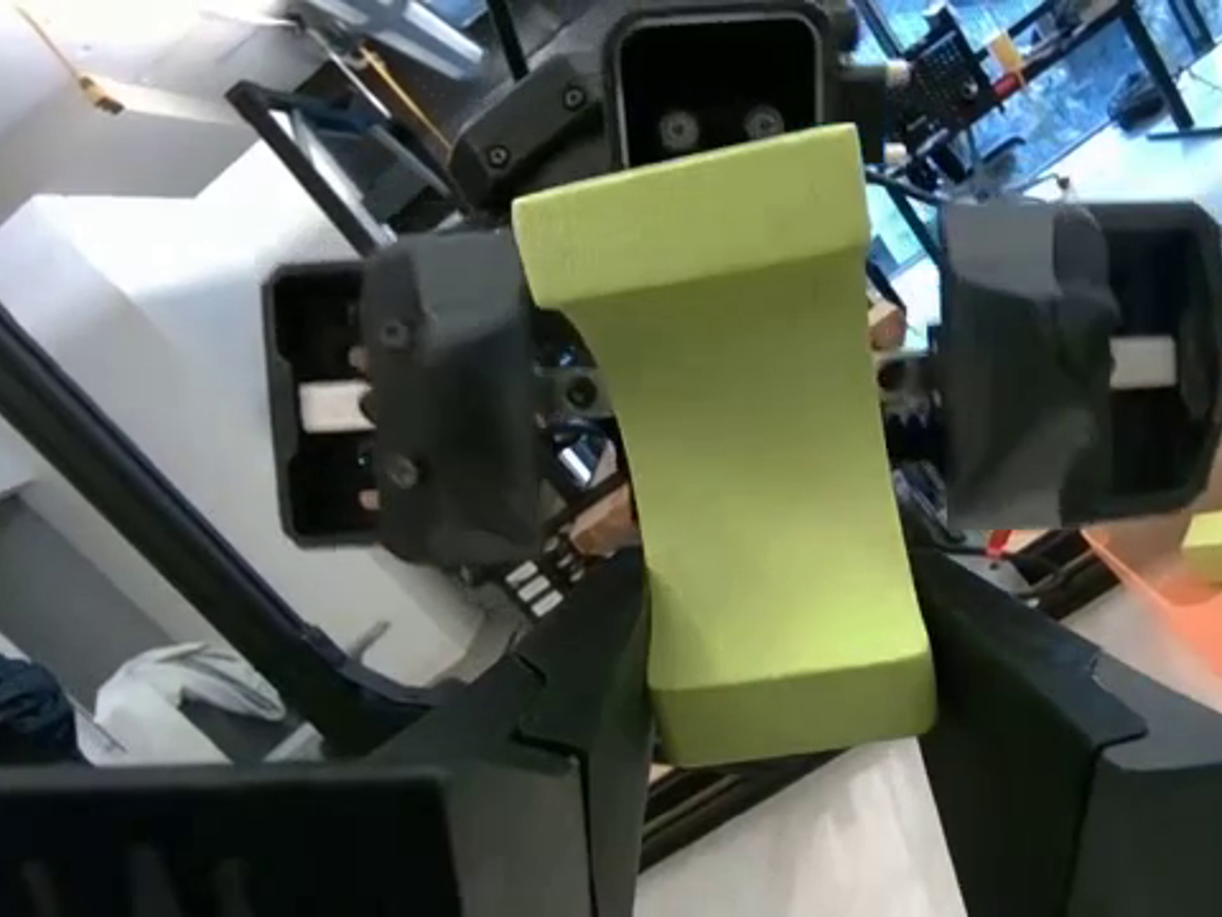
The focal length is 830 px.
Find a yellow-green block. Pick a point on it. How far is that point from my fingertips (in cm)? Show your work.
Where the fingertips would meet: at (800, 594), depth ≈ 10.9 cm
Yellow-green block: at (691, 253), depth ≈ 8.9 cm
Ahead = object depth − fingertip depth = 8.9 − 10.9 = -2.0 cm
Right of the fingertips ≈ -1.4 cm
Down from the fingertips ≈ -4.0 cm
Straight-line distance = √(ahead² + right² + down²) = √((-2.0)² + (-1.4)² + (-4.0)²) = 4.7 cm
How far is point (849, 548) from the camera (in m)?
0.10
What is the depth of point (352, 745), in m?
0.58
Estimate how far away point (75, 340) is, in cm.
351.2
